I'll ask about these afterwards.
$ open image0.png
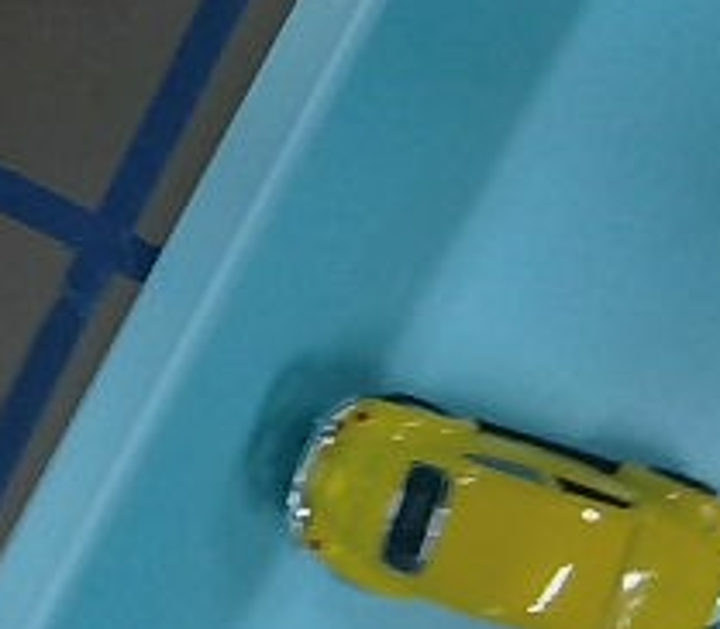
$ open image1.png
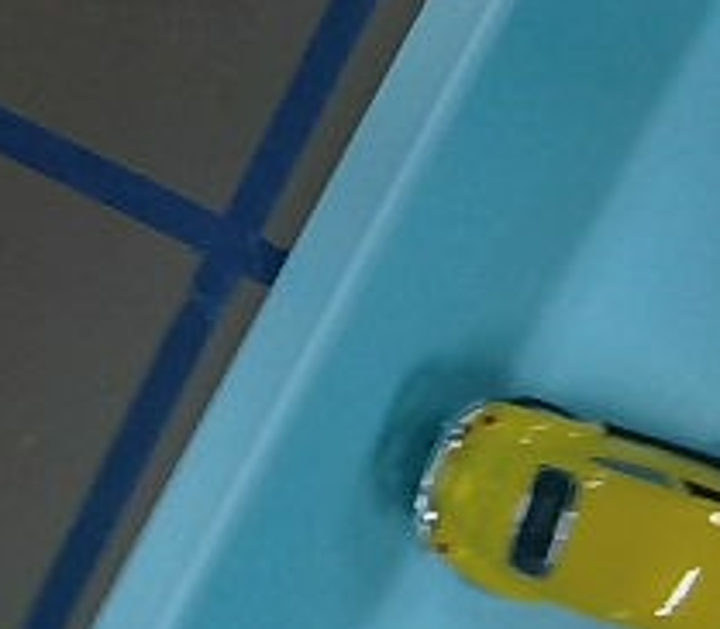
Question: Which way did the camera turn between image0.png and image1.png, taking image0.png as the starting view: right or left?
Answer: left

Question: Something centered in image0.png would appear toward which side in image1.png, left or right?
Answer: right

